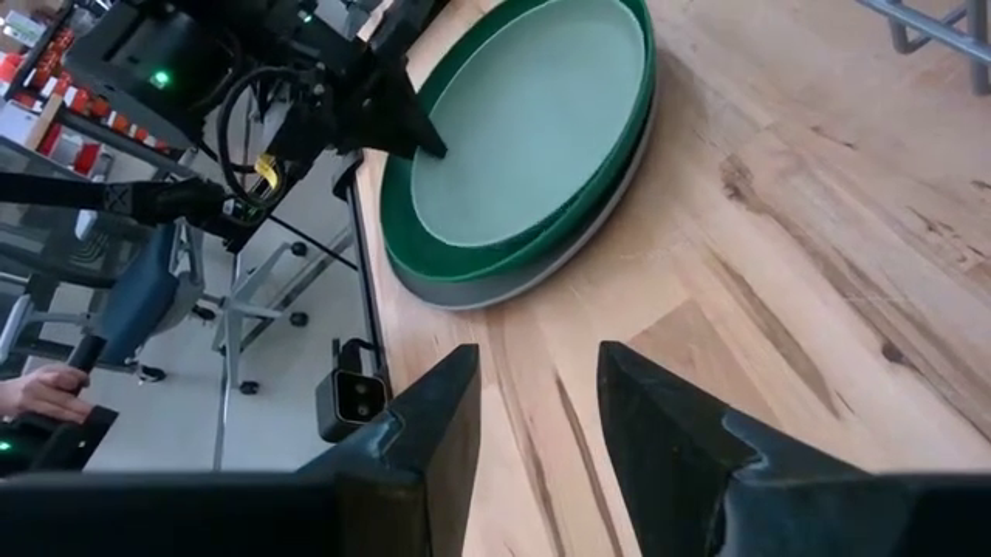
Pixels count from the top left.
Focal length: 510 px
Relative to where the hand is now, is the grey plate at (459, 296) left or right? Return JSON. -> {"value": "left"}
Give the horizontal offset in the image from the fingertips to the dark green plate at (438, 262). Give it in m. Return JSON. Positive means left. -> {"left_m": 0.054}
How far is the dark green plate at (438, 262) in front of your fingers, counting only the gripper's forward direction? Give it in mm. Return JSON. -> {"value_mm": 251}
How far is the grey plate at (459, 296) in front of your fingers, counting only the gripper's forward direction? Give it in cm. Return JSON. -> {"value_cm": 22.7}
